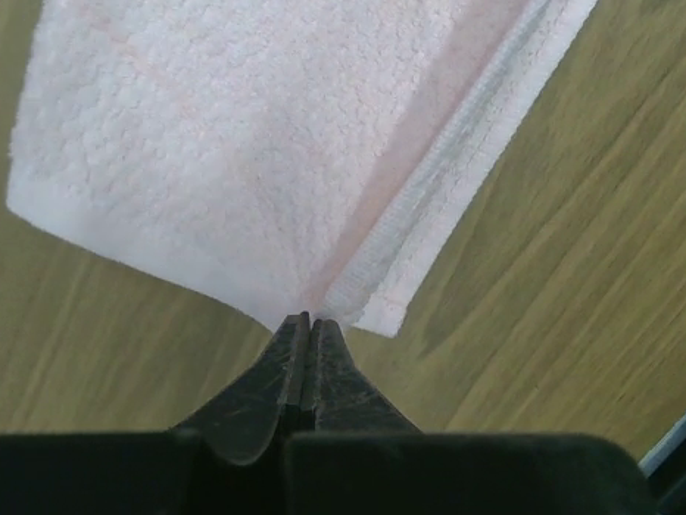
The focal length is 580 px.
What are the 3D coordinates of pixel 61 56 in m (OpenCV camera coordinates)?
(-0.075, -0.053, 0.151)

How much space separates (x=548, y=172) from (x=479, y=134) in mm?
25

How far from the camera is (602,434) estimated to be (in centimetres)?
21.8

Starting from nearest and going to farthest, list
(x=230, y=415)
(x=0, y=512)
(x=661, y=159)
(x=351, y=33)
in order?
(x=0, y=512), (x=230, y=415), (x=351, y=33), (x=661, y=159)

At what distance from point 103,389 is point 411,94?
0.458 feet

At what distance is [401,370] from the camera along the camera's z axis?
0.200 metres

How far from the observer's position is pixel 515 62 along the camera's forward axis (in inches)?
6.26

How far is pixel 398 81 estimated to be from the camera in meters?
0.158

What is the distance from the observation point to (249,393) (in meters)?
0.093

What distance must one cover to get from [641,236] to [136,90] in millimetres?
160

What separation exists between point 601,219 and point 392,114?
0.076 metres

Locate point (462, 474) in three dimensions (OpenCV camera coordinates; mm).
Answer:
(7, 12, 33)

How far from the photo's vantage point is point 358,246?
0.582 ft

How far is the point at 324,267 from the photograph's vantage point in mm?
180

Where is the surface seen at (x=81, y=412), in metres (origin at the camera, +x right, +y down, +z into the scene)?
(-0.091, 0.054, 0.198)

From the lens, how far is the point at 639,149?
174 millimetres

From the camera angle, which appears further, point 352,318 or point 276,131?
point 352,318

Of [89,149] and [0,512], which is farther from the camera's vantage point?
[89,149]

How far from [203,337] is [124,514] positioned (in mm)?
162

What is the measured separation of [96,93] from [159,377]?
0.309 feet

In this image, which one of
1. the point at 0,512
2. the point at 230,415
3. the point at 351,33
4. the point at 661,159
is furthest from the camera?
the point at 661,159

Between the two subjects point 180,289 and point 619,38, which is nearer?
point 619,38

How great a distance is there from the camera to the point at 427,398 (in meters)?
0.206
